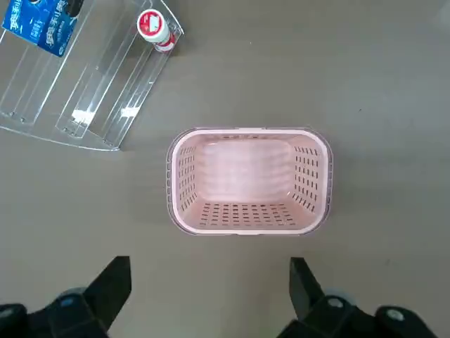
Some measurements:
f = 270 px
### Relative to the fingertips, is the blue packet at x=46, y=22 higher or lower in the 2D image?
higher

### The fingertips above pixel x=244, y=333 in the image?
yes

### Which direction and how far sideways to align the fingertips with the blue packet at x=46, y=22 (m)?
left by 0.250 m

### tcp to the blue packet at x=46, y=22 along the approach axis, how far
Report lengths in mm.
approx. 252 mm

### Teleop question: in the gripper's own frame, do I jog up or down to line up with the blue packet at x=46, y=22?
up

